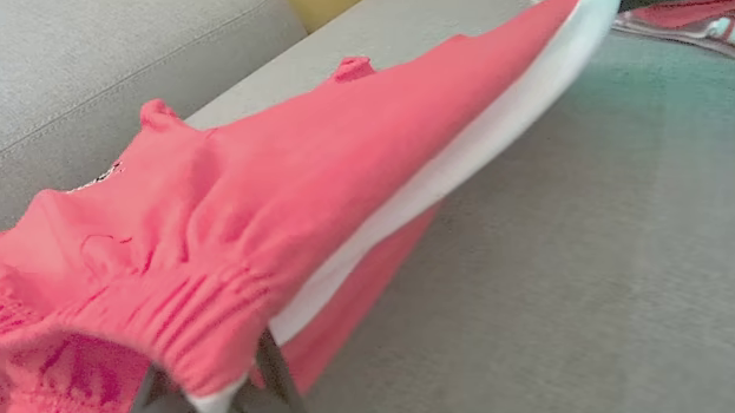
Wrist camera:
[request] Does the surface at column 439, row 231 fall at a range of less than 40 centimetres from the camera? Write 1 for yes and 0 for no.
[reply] 1
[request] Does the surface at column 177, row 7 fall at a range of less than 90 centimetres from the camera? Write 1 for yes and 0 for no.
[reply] 1
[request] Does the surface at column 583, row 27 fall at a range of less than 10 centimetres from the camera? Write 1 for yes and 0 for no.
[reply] 0
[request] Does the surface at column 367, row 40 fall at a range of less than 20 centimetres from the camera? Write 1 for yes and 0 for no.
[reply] 0
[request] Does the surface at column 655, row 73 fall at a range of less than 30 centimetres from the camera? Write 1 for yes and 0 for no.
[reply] 0
